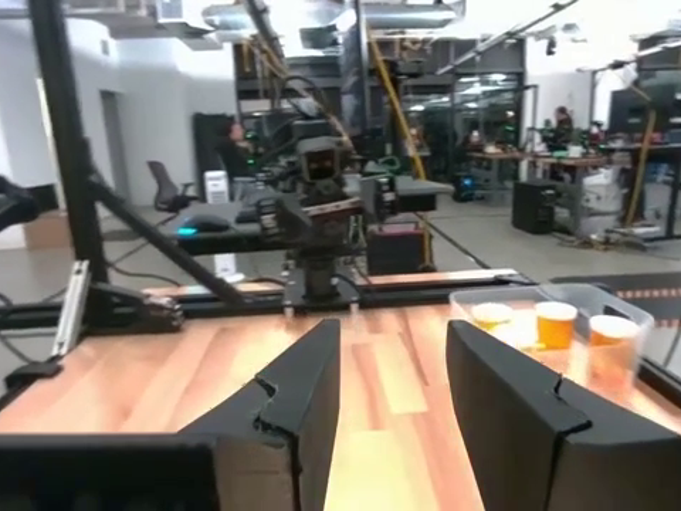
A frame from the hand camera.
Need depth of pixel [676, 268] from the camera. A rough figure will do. Close to 3.4 m.
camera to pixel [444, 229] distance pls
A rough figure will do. 4.9 m.
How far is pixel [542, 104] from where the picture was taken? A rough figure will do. It's roughly 5.5 m from the lens.
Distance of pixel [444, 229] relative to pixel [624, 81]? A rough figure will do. Looks like 2.5 m.
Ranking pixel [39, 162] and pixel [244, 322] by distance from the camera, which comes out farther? The farther one is pixel [39, 162].
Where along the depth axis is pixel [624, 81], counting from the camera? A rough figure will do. 4.9 m from the camera.
